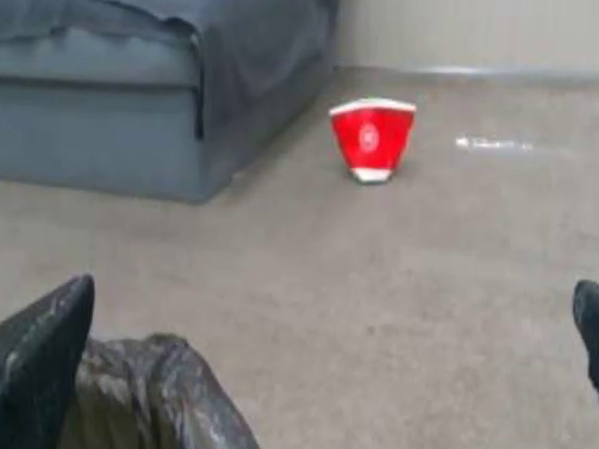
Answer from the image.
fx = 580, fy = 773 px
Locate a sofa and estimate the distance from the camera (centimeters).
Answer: (54,88), 108.4 centimetres
